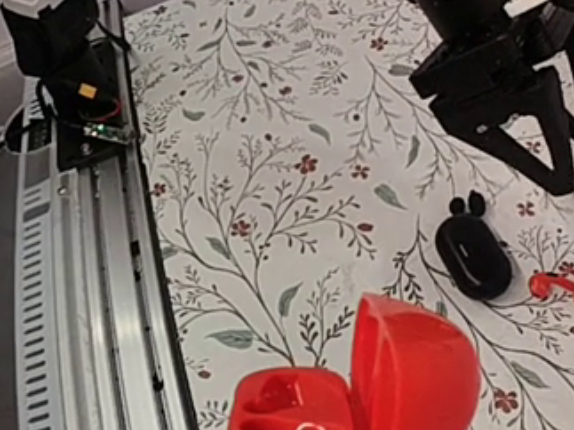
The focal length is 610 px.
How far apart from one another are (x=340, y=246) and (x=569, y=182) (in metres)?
0.18

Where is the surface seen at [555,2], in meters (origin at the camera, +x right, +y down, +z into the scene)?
(0.127, -0.098, 0.254)

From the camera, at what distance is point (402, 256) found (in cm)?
42.0

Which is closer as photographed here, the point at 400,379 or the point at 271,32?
the point at 400,379

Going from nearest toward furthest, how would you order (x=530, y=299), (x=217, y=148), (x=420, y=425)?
(x=420, y=425) → (x=530, y=299) → (x=217, y=148)

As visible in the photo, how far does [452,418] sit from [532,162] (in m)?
0.25

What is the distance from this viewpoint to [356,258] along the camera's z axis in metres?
0.43

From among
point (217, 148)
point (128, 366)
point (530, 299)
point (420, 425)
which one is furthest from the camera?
point (217, 148)

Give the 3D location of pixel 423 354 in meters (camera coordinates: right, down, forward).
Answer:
(0.020, 0.021, 0.086)

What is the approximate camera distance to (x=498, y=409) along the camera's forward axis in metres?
0.34

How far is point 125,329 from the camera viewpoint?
431 mm

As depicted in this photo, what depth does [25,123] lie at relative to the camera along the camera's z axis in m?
0.62

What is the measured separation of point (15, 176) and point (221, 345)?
1.003ft

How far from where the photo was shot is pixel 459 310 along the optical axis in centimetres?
38.3

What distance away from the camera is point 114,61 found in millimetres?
647

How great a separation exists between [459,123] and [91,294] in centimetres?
31.0

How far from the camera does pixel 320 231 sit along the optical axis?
0.45m

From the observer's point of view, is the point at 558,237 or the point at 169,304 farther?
the point at 169,304

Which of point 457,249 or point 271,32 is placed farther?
point 271,32

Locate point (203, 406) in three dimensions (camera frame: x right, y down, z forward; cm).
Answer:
(-5.4, 12.6, 38.3)

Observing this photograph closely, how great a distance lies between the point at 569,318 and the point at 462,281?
0.08 metres

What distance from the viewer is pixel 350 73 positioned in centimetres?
55.0

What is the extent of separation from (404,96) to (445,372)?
1.498 ft
